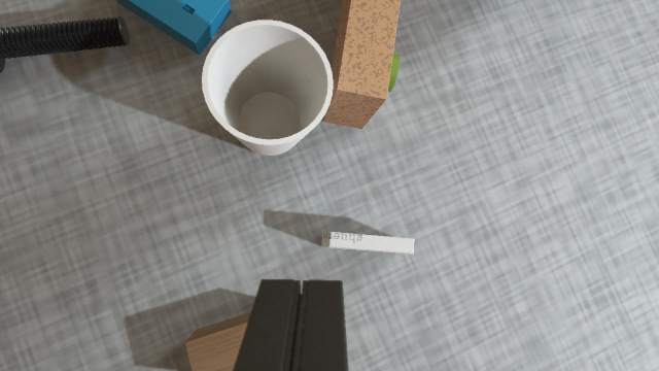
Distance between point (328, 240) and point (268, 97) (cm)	12.0
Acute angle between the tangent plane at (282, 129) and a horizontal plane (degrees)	0
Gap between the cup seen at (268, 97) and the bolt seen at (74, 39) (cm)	8.1
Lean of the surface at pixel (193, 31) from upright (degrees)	90
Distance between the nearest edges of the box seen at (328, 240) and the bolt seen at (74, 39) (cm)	19.1
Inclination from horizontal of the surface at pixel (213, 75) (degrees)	82
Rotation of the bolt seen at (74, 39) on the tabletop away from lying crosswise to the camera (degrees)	11
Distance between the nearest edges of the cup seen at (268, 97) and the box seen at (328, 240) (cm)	6.1
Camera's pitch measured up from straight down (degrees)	11
